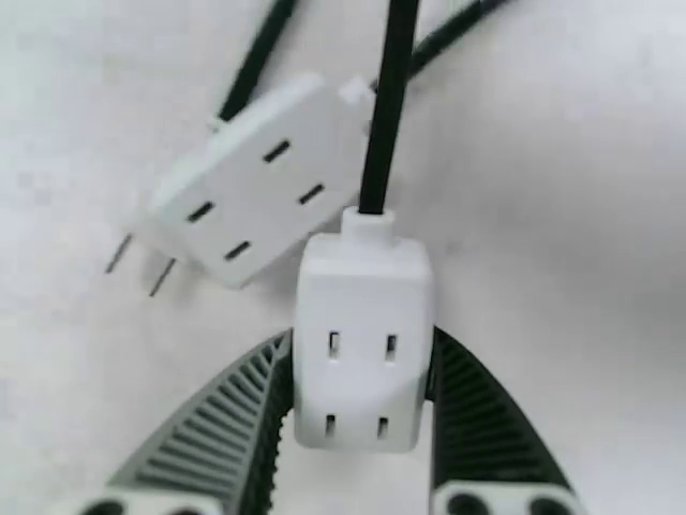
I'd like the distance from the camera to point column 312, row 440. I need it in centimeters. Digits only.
11.2
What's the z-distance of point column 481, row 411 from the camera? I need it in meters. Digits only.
0.094
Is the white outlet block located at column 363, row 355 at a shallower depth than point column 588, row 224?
Yep.
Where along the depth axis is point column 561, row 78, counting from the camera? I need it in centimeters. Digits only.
11.9
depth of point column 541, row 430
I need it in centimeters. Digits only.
15.3
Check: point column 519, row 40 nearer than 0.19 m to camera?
Yep.
